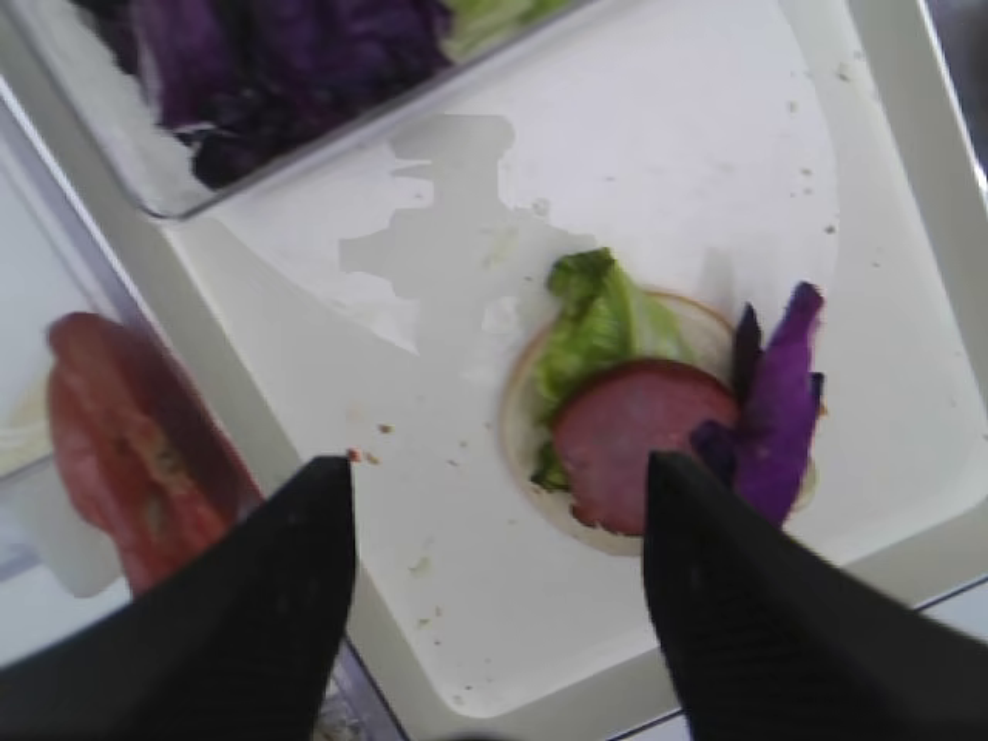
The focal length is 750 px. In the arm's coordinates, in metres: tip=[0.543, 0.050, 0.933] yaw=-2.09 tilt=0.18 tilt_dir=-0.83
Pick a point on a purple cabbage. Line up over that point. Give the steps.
Purple cabbage: pixel (760, 456)
Where the gripper would land: (471, 332)
Offset right in the image ≈ 0.084 m
Offset up in the image ≈ -0.029 m
Image right, in the arm's axes = (cos(yaw), sin(yaw)) = (cos(-2.09), sin(-2.09)) = (-0.496, -0.868)
Image up, in the arm's axes = (-sin(yaw), cos(yaw)) = (0.868, -0.496)
Move = offset right × image right + offset up × image up = 0.084 × (-0.496, -0.868) + (-0.029) × (0.868, -0.496) = (-0.067, -0.059) m
Target = tip + move = (0.543, 0.050) + (-0.067, -0.059) = (0.476, -0.009) m
Length of the move = √((-0.067)² + (-0.059)²) = 0.089 m
Already lined up (within 0.02 m)? 0.089 ≥ 0.02, so no
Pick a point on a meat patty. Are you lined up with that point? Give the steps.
Meat patty: pixel (642, 408)
Where the gripper would land: (471, 332)
Offset right in the image ≈ 0.051 m
Offset up in the image ≈ -0.017 m
Image right, in the arm's axes = (cos(yaw), sin(yaw)) = (cos(-2.09), sin(-2.09)) = (-0.496, -0.868)
Image up, in the arm's axes = (-sin(yaw), cos(yaw)) = (0.868, -0.496)
Move = offset right × image right + offset up × image up = 0.051 × (-0.496, -0.868) + (-0.017) × (0.868, -0.496) = (-0.040, -0.036) m
Target = tip + move = (0.543, 0.050) + (-0.040, -0.036) = (0.503, 0.014) m
Length of the move = √((-0.040)² + (-0.036)²) = 0.054 m
Lined up (within 0.02 m)? 0.054 ≥ 0.02, so no
